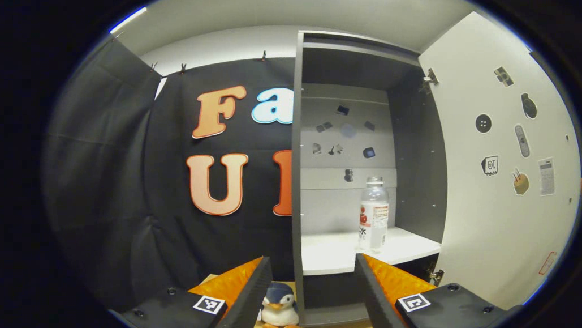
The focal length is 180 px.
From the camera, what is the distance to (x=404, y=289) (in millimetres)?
66

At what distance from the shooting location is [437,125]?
34.4 centimetres

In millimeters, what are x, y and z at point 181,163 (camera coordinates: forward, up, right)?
(778, 14, -545)

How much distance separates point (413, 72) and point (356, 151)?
377 millimetres

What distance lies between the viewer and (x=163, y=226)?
700 millimetres

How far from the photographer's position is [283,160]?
2.464ft

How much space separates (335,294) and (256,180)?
0.578 meters

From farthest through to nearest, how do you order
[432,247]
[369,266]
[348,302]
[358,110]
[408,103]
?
1. [358,110]
2. [408,103]
3. [348,302]
4. [432,247]
5. [369,266]

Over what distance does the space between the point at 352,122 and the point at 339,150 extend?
13.8 centimetres

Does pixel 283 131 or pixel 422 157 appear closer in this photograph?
pixel 422 157

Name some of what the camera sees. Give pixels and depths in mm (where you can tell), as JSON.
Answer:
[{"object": "white shelf", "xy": [335, 250], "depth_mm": 381}, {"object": "grey cabinet", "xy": [297, 197], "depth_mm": 281}, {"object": "clear bottle", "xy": [374, 213]}, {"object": "small penguin toy", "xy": [279, 309], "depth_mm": 315}]

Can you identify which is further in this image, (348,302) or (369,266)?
(348,302)

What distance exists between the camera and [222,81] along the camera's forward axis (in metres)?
0.868

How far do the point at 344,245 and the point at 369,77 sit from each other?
0.619 m

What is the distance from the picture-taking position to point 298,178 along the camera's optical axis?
286 millimetres

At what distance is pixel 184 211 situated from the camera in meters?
0.745

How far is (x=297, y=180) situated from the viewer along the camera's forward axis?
0.284 metres

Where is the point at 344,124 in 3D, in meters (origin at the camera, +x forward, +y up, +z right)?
(0.611, 0.163, 0.186)
